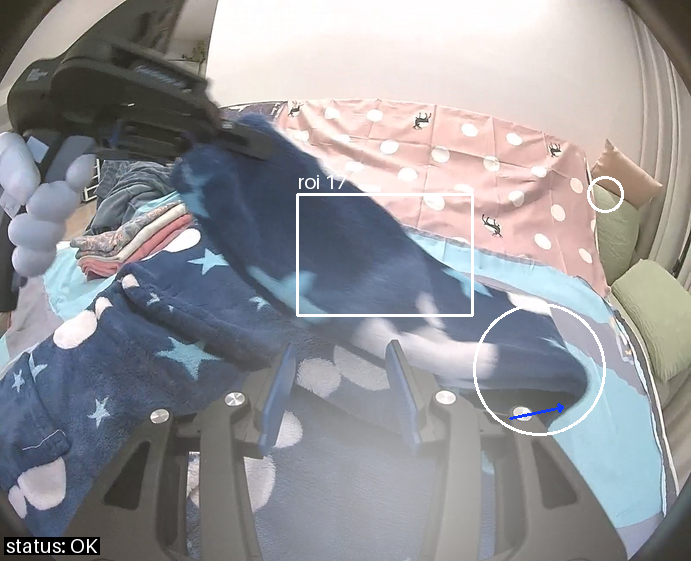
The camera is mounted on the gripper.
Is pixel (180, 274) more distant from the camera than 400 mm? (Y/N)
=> N
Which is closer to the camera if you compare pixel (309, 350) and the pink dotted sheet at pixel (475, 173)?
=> pixel (309, 350)
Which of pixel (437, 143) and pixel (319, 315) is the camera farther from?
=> pixel (437, 143)
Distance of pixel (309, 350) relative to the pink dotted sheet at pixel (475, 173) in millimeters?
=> 949 mm
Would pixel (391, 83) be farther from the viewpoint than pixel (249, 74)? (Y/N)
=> N
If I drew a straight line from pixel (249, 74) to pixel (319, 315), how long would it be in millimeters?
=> 1723 mm
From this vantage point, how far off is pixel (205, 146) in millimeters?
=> 126 mm
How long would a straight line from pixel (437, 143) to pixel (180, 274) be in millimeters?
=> 996 mm
